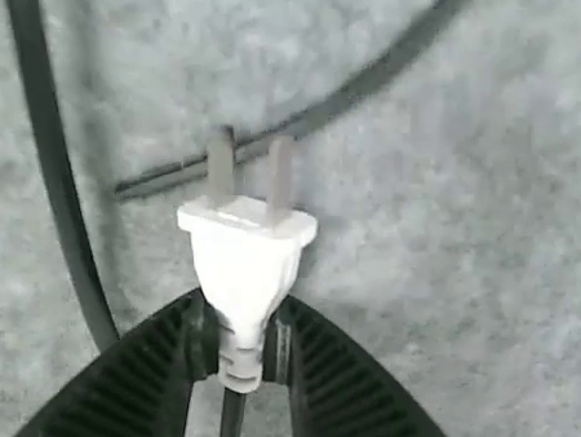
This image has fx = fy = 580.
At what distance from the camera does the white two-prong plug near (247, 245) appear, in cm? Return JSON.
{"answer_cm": 10.7}

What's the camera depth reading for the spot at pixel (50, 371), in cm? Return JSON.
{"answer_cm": 13.3}

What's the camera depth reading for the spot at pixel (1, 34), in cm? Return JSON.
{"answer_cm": 10.0}

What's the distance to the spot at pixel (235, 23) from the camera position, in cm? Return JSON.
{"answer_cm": 10.4}

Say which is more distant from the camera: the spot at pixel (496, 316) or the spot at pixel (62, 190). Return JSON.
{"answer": "spot at pixel (496, 316)"}

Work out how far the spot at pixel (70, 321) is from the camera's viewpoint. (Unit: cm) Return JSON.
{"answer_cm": 12.8}

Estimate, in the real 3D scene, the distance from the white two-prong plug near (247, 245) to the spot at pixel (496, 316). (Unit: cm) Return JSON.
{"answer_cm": 6.9}

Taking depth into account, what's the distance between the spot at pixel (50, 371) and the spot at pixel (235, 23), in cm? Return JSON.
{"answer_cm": 8.8}

